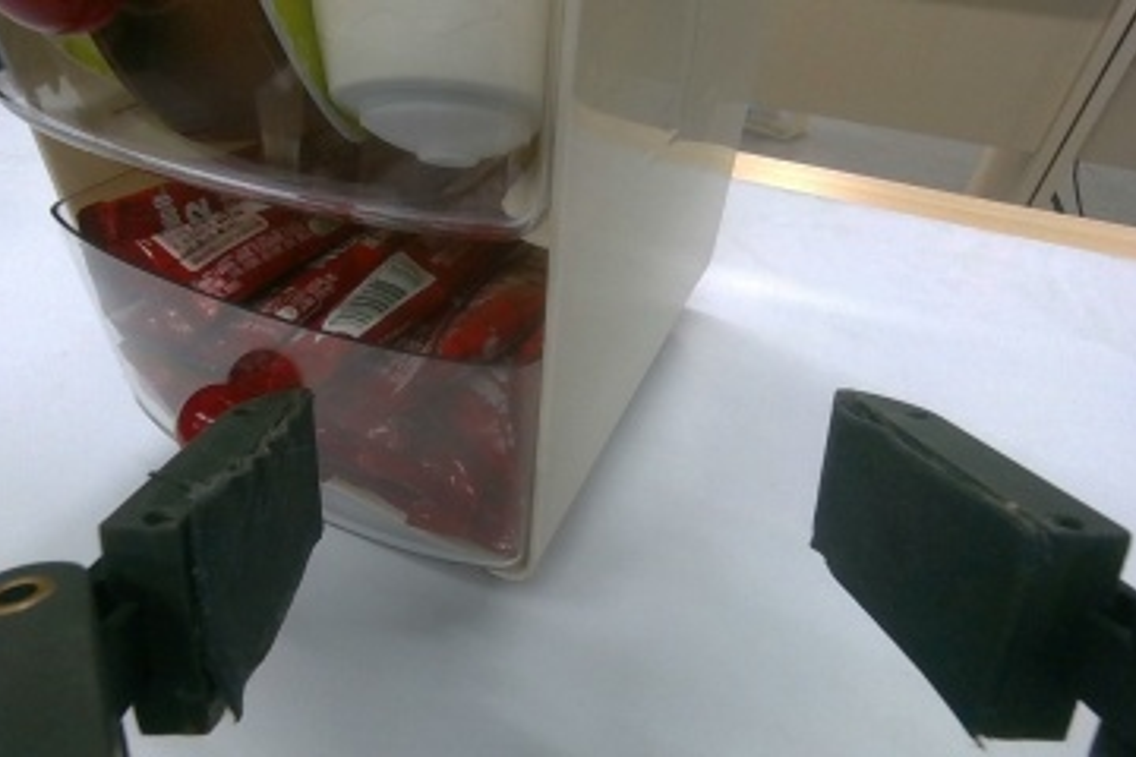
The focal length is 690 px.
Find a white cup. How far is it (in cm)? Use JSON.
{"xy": [433, 61], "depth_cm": 9.0}
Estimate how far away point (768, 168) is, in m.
0.382
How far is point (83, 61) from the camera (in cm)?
12.7
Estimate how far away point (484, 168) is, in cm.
10.7
